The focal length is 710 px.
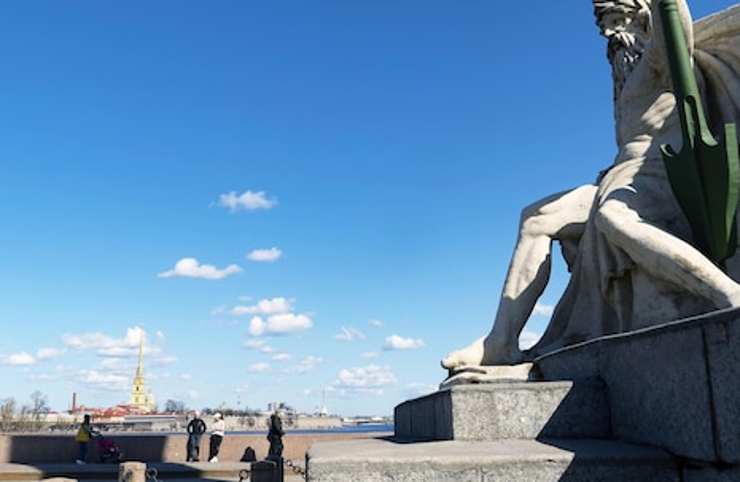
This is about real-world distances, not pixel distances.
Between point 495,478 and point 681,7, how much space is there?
309 cm

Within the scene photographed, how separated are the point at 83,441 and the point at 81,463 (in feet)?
1.74

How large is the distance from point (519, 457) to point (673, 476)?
571mm

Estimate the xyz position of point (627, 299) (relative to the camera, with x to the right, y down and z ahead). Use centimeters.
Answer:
(149, 34, 415)

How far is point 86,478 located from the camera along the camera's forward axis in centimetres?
1520

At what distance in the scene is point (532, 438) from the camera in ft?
11.0

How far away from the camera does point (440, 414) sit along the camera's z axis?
12.6 feet

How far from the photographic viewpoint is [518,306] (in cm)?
474

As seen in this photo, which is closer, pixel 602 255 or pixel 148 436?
pixel 602 255

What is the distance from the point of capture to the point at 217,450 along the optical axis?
59.3ft

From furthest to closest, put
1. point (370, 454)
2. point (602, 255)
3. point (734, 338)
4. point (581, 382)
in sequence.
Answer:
point (602, 255), point (581, 382), point (370, 454), point (734, 338)

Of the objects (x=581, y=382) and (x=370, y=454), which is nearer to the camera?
(x=370, y=454)

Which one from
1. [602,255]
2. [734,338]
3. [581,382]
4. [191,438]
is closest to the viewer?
[734,338]

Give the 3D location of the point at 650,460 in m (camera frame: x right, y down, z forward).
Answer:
(1.03, 0.81, 2.63)

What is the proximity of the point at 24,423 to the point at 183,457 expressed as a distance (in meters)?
45.0

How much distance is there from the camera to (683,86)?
12.4 ft

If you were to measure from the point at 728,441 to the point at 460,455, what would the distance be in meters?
0.91

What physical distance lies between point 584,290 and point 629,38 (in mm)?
1850

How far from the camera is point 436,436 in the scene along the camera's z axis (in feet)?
13.0

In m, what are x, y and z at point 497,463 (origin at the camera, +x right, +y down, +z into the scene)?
(0.46, 0.82, 2.60)

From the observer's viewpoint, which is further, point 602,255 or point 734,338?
point 602,255

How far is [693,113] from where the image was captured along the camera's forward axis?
12.2 ft

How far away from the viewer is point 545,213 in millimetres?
4894
